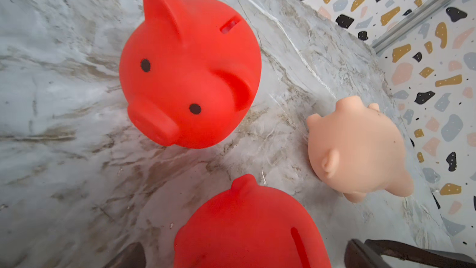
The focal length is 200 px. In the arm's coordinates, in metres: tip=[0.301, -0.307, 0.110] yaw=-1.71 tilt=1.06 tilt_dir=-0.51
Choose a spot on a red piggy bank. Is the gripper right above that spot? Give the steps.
Red piggy bank: pixel (190, 69)
Where the gripper would land: (182, 251)
Gap right in the image ≈ -0.038 m, ignoring height (the point only appears right of the landing spot because of the viewpoint)
Gap up in the image ≈ 0.090 m
Image right, in the arm's axes = (cos(yaw), sin(yaw)) = (cos(-1.71), sin(-1.71)) = (-0.139, -0.990)
Image up, in the arm's axes = (-sin(yaw), cos(yaw)) = (0.990, -0.139)
Move = gap right · image right + gap up · image up = -0.038 · (-0.139, -0.990) + 0.090 · (0.990, -0.139) = (0.094, 0.025) m
Target = tip + move = (0.301, -0.307) + (0.094, 0.025) = (0.395, -0.282) m
Length of the move = √(0.094² + 0.025²) = 0.097 m
Lined up (within 0.02 m)? 0.097 ≥ 0.02, so no
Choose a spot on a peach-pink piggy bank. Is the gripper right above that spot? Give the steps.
Peach-pink piggy bank: pixel (355, 140)
Where the gripper would land: (182, 251)
Gap right in the image ≈ 0.149 m
Gap up in the image ≈ 0.099 m
Image right, in the arm's axes = (cos(yaw), sin(yaw)) = (cos(-1.71), sin(-1.71)) = (-0.139, -0.990)
Image up, in the arm's axes = (-sin(yaw), cos(yaw)) = (0.990, -0.139)
Move = gap right · image right + gap up · image up = 0.149 · (-0.139, -0.990) + 0.099 · (0.990, -0.139) = (0.077, -0.161) m
Target = tip + move = (0.301, -0.307) + (0.077, -0.161) = (0.378, -0.468) m
Length of the move = √(0.077² + (-0.161)²) = 0.178 m
Lined up (within 0.02 m)? 0.178 ≥ 0.02, so no
